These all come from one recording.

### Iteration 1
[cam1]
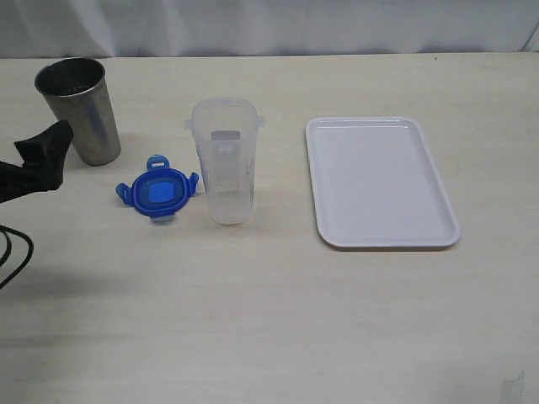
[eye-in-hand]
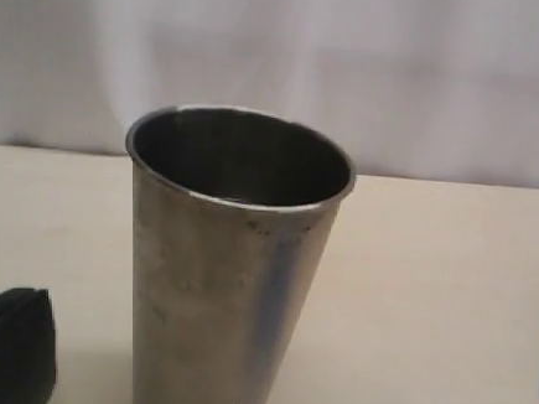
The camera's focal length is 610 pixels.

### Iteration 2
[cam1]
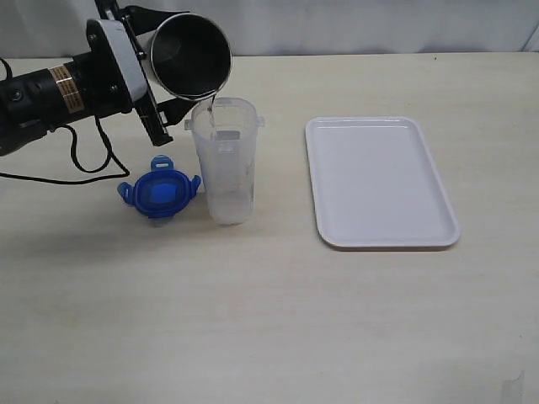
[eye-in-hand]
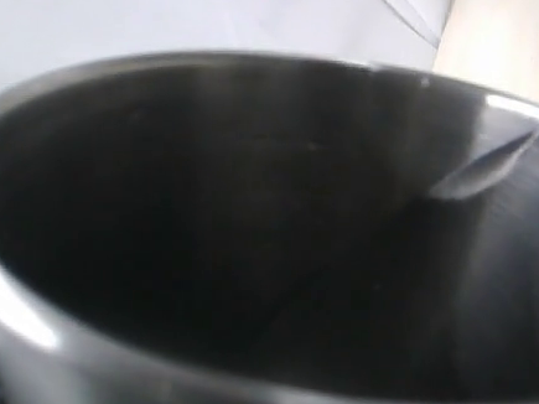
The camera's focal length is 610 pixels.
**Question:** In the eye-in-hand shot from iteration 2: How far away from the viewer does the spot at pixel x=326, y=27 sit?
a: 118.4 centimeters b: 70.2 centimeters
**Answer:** b: 70.2 centimeters


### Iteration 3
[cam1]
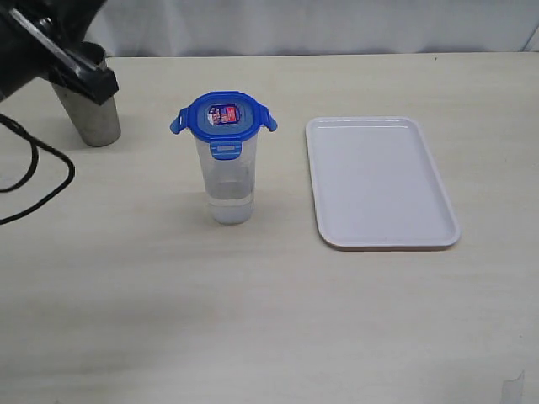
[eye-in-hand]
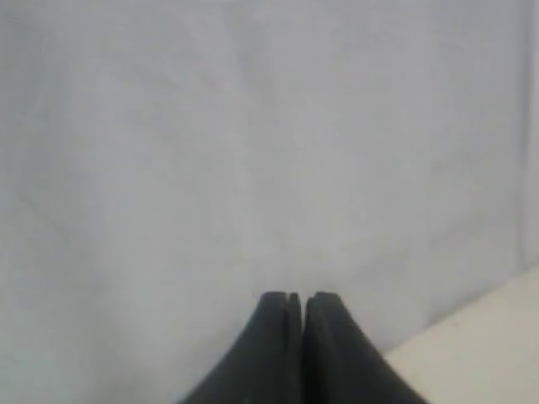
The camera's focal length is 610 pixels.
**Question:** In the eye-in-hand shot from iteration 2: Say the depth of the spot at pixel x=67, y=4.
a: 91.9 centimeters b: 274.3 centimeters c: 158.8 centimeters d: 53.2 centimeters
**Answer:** d: 53.2 centimeters

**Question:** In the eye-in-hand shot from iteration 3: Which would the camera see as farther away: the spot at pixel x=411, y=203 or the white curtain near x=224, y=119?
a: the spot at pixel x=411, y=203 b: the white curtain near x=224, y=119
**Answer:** a: the spot at pixel x=411, y=203

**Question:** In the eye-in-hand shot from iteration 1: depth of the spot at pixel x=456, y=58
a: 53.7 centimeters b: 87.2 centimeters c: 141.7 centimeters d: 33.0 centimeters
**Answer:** a: 53.7 centimeters

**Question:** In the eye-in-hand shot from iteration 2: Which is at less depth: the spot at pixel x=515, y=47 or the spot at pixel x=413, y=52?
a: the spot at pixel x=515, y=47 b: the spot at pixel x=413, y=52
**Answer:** a: the spot at pixel x=515, y=47

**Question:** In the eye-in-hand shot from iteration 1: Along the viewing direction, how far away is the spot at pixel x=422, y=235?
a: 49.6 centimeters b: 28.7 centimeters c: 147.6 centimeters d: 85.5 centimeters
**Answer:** a: 49.6 centimeters

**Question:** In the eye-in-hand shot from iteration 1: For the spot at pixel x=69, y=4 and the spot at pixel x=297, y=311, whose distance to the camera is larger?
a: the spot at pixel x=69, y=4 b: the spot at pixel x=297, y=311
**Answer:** a: the spot at pixel x=69, y=4

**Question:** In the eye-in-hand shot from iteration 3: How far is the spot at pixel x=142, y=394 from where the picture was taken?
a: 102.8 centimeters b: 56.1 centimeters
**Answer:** b: 56.1 centimeters

